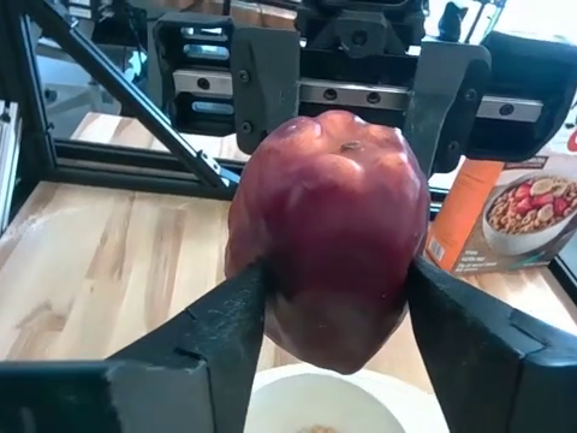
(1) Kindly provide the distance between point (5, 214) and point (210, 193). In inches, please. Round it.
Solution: Approximately 9 in
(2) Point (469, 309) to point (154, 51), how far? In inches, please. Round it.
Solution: Approximately 7 in
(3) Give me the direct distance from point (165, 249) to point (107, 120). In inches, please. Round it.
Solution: Approximately 11 in
